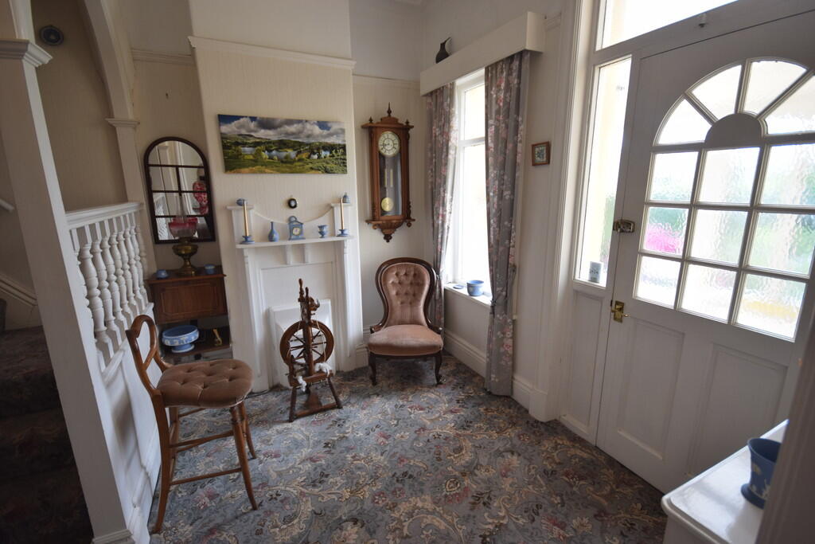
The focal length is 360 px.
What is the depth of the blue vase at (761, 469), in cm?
80.8
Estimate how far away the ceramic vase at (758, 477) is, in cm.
80.8
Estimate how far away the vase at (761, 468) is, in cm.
80.8
